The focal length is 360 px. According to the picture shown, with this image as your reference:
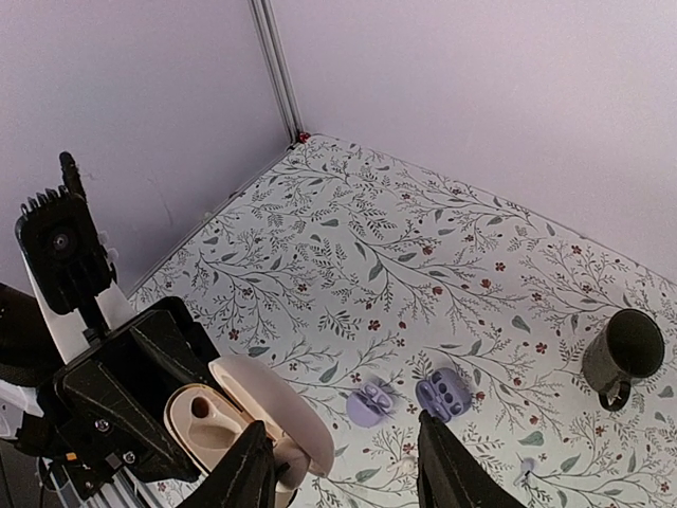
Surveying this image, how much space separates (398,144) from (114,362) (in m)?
0.638

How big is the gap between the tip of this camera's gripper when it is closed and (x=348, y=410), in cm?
33.7

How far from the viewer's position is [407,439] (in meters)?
0.386

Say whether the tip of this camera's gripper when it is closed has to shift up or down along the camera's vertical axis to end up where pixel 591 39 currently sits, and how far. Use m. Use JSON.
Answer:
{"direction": "up", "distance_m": 0.312}

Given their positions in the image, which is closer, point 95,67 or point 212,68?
point 95,67

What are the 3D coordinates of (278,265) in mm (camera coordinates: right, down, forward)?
(-100, 22, 584)

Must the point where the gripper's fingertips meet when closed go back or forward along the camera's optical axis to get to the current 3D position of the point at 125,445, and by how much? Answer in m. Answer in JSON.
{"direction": "forward", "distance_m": 0.033}

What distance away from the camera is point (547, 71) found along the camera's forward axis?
0.388m

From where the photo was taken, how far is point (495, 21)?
38.6cm

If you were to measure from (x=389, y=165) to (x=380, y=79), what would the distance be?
17.3cm

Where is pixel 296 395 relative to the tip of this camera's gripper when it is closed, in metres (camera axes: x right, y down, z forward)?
(-0.015, -0.007, 0.015)

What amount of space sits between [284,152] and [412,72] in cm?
41.0

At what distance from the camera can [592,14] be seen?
289 millimetres

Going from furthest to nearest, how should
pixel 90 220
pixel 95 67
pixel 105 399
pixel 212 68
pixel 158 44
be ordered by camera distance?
pixel 212 68
pixel 158 44
pixel 95 67
pixel 90 220
pixel 105 399

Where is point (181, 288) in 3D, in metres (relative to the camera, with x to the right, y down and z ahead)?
(-0.276, 0.064, 0.585)

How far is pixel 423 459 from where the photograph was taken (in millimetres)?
89

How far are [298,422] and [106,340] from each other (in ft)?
0.382

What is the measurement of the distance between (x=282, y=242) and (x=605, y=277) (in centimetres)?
54.2

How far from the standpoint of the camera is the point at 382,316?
0.495 meters

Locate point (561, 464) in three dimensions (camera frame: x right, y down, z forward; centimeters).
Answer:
(26.6, 25.5, 32.4)

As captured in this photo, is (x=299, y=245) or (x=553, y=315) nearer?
(x=553, y=315)

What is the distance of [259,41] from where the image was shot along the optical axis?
2.144 feet

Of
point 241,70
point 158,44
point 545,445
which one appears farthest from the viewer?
point 241,70

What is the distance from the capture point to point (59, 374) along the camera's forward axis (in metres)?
0.129

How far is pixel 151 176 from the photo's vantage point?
1.990ft

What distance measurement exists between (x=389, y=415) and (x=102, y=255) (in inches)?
14.71

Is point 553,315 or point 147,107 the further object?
point 147,107
